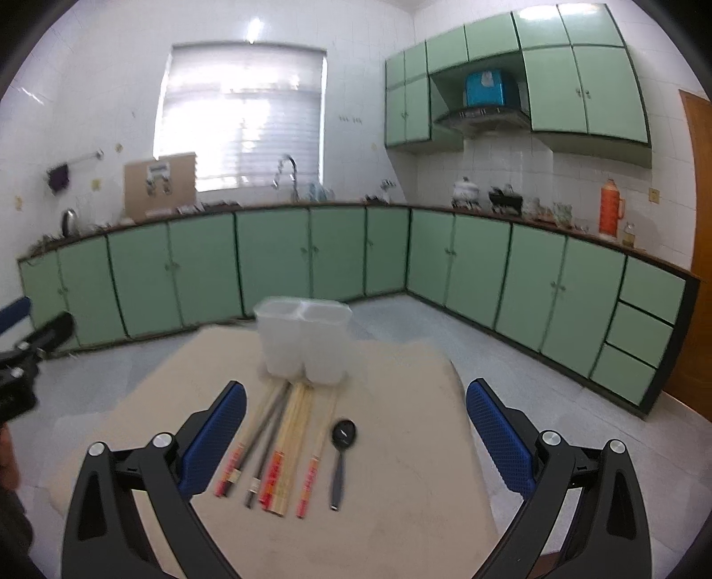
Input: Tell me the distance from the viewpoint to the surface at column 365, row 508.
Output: 0.24 m
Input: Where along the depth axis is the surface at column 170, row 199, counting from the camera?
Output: 1.41 m
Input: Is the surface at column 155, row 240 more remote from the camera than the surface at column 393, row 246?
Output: no
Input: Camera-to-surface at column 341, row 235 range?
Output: 1.89 m
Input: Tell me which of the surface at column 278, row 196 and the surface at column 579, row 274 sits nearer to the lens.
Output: the surface at column 579, row 274
